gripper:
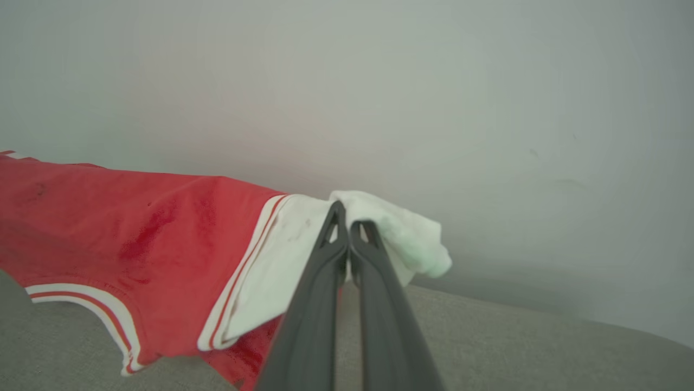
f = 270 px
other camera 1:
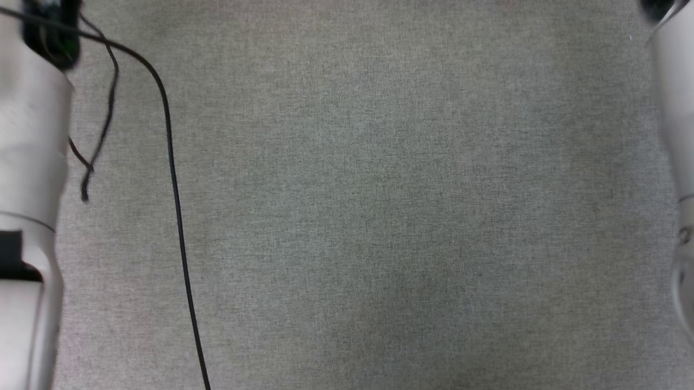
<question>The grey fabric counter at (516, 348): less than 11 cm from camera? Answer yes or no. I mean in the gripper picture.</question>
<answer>No.</answer>
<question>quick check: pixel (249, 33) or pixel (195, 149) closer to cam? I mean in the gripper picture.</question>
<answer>Pixel (249, 33).</answer>
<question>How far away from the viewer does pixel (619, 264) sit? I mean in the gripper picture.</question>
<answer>Around 34.6 cm.</answer>
